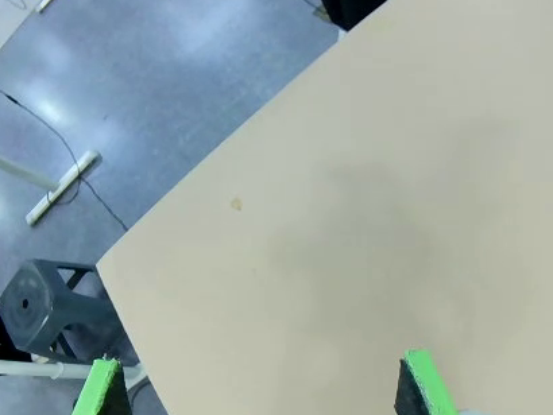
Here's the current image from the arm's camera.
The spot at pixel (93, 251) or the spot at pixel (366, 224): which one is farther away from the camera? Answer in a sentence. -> That's the spot at pixel (93, 251).
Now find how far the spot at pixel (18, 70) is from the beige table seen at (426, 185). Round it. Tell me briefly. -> Estimated: 9ft.
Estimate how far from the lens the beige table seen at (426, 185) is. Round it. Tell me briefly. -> Maybe 2ft.
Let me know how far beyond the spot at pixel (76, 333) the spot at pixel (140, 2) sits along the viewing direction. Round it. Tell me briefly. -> By about 2ft.
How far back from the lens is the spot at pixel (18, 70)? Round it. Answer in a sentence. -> It's about 9ft away.
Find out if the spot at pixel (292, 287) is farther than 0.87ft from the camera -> yes
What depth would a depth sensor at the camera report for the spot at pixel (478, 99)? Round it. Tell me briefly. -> Roughly 2ft.
